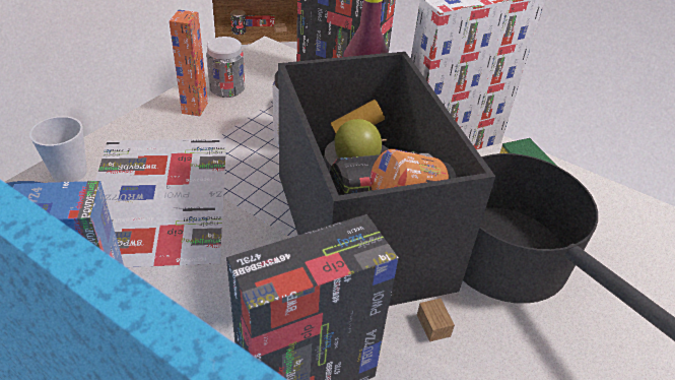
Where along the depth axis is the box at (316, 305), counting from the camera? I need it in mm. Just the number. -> 578
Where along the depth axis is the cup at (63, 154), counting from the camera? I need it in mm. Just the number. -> 919
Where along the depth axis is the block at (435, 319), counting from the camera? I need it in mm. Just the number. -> 778
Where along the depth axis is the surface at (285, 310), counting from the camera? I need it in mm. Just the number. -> 561
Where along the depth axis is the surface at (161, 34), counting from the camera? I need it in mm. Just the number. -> 1339
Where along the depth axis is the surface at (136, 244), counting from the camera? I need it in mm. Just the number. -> 878
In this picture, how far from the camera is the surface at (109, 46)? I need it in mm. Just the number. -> 1232
